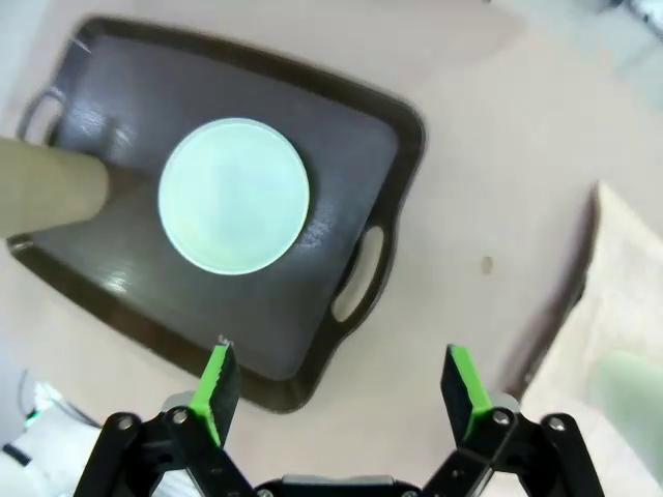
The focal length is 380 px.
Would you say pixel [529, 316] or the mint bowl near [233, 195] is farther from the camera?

pixel [529, 316]

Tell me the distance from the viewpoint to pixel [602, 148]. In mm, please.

approximately 290 mm

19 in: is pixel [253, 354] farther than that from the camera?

no

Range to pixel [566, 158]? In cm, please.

approximately 29.5 cm

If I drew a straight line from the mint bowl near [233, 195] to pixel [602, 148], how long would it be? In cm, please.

approximately 34.0 cm

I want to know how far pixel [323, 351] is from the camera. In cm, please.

approximately 31.0 cm

